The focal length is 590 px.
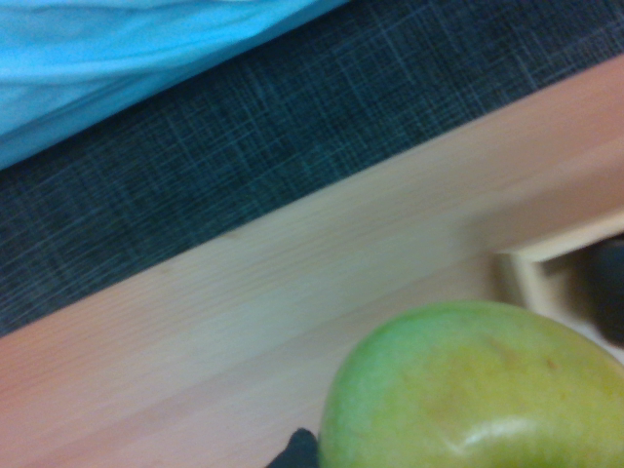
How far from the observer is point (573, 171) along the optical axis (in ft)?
1.01

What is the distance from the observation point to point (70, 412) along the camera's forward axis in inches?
12.48

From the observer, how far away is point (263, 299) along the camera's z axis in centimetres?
31.5

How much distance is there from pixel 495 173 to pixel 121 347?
0.718 ft

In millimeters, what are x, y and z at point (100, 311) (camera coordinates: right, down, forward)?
(-114, 45, 321)

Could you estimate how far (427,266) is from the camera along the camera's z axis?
31.0cm

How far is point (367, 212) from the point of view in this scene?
0.31 metres

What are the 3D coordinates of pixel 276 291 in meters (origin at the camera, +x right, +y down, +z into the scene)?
(-0.020, 0.034, 0.315)

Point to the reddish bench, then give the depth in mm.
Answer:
(245, 332), 315 mm

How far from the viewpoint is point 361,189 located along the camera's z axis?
1.032 ft

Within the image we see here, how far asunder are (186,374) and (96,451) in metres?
0.06

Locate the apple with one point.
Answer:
(468, 391)

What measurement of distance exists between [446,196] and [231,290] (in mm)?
124

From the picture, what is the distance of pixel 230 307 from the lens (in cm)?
31.6

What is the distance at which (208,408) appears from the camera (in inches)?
12.31
